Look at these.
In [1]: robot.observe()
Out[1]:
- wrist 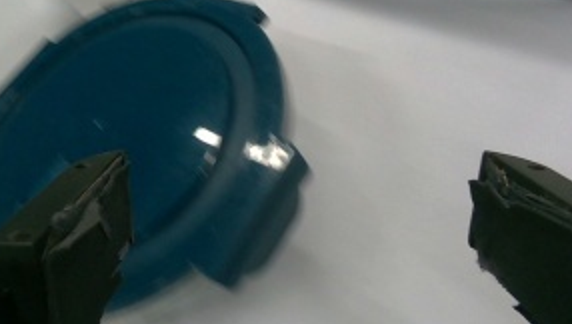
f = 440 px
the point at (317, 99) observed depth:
23.4 centimetres
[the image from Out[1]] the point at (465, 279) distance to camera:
17.5 centimetres
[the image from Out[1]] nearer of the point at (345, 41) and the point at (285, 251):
the point at (285, 251)
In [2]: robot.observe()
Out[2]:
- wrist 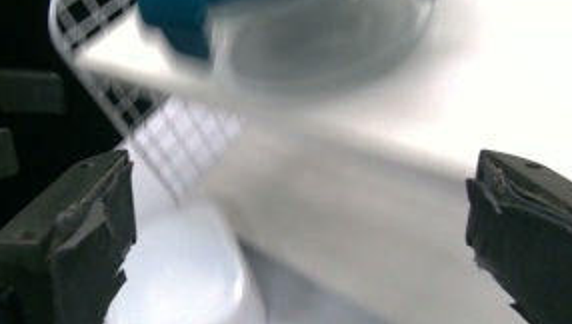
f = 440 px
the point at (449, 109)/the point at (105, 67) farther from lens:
the point at (105, 67)
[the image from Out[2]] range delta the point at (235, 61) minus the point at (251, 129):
-26.1 centimetres
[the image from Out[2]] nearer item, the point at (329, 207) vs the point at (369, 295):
the point at (369, 295)
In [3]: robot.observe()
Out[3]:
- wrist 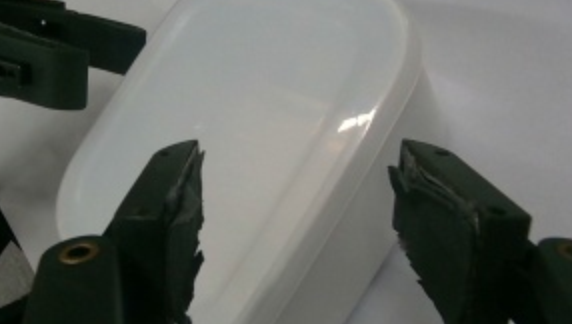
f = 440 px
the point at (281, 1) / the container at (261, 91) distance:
3.3 centimetres
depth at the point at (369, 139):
11.2 centimetres
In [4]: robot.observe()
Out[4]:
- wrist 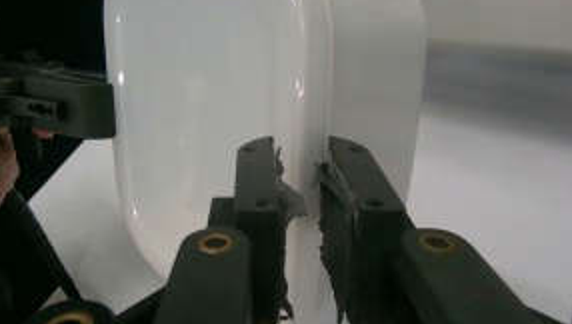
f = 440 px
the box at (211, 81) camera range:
14.9 centimetres
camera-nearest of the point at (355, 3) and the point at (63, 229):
the point at (355, 3)
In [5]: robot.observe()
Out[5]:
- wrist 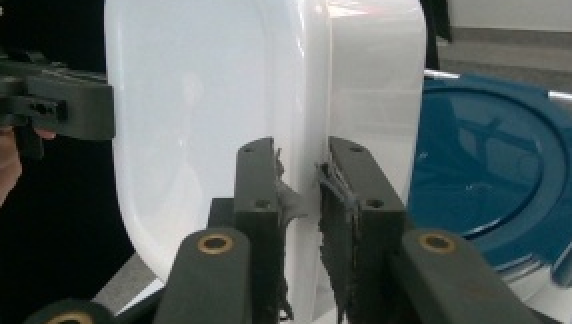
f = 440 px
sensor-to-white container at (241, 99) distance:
12.7 centimetres
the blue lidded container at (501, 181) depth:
21.5 centimetres
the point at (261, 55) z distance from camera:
11.1 centimetres
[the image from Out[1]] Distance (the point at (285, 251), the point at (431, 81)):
11.1 centimetres
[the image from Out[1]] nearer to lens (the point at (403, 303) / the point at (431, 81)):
the point at (403, 303)
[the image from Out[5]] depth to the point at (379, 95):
14.1 centimetres
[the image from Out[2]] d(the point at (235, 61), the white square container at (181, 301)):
18.4 centimetres
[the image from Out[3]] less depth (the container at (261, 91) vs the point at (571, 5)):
the container at (261, 91)
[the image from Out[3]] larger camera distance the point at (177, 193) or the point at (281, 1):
the point at (281, 1)
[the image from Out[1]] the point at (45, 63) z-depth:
19.8 centimetres
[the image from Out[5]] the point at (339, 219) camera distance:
8.6 centimetres
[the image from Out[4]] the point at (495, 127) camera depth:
24.8 centimetres
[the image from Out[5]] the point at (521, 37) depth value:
177.0 centimetres
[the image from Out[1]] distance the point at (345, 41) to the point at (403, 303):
14.4 centimetres
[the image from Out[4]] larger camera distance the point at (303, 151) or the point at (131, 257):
the point at (131, 257)
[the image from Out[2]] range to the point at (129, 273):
35.7 centimetres
